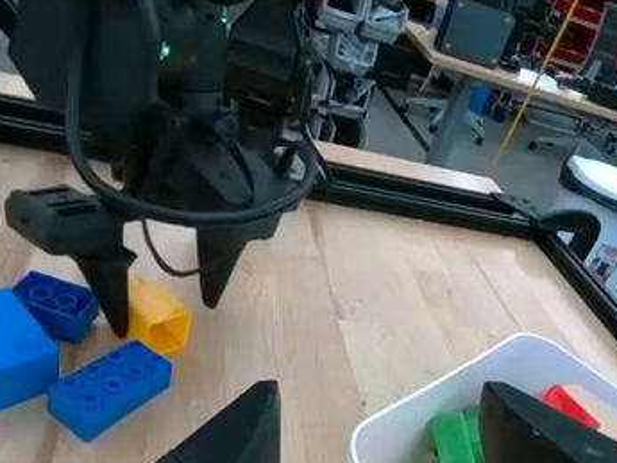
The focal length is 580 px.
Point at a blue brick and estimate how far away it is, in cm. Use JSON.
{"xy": [99, 394], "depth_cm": 31.8}
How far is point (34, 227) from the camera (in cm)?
28.7
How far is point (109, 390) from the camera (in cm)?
31.9
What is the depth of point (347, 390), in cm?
40.7
